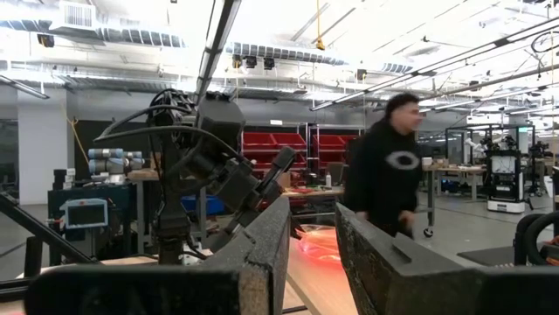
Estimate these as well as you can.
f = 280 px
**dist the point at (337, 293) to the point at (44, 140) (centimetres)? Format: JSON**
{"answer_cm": 561}

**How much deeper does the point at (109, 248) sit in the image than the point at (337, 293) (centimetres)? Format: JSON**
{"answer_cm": 225}

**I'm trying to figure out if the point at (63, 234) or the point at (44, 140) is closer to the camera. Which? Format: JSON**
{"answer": "point at (63, 234)"}

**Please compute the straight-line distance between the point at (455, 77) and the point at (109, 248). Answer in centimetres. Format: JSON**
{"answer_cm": 575}

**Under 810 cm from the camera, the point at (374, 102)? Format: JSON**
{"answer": true}

